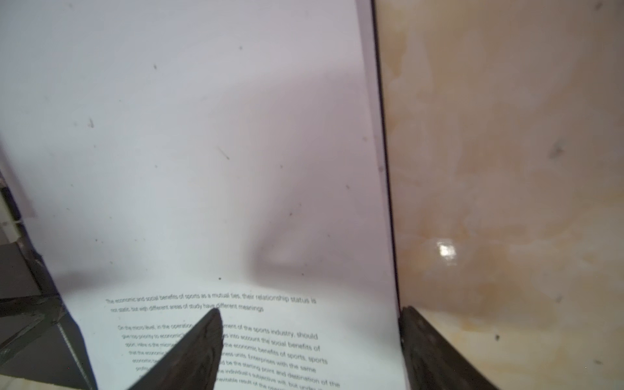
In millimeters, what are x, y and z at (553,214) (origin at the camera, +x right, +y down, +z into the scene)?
(92, 6, 82)

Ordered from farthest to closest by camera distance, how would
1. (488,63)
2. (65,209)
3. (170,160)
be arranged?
(65,209)
(170,160)
(488,63)

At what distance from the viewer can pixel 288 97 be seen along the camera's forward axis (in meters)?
0.086

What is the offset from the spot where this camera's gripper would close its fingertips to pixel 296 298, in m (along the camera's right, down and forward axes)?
(-0.006, 0.000, 0.021)

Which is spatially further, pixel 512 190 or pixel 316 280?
pixel 316 280

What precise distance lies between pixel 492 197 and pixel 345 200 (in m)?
0.057

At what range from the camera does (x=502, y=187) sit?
0.083 m

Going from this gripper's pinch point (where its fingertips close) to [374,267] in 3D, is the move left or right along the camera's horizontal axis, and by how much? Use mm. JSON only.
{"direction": "right", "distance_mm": 31}

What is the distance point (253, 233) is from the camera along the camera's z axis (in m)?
0.107

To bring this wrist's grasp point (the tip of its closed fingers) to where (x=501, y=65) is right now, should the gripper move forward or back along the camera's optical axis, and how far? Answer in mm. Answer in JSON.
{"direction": "back", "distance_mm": 20}

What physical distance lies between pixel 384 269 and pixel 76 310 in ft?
0.666

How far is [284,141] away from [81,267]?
0.148m

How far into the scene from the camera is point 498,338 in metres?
0.098

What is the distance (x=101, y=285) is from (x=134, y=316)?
27 millimetres

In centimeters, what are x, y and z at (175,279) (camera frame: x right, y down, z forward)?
(-7.6, 4.4, 12.1)

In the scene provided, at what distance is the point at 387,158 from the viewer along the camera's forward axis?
0.292 feet

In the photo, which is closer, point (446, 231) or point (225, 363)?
point (446, 231)

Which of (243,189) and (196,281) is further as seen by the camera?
(196,281)

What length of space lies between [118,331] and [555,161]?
0.801 feet

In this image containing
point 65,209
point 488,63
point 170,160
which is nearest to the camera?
point 488,63

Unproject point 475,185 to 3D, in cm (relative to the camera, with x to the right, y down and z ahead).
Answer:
(6.5, -0.4, 8.5)

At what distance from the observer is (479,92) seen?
0.078m

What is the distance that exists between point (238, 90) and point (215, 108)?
1.2cm

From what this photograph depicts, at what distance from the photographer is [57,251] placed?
13.3cm

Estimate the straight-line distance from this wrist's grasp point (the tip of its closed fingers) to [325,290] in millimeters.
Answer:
19

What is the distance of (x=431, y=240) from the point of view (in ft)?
0.309

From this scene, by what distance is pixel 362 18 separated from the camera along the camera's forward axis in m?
0.078
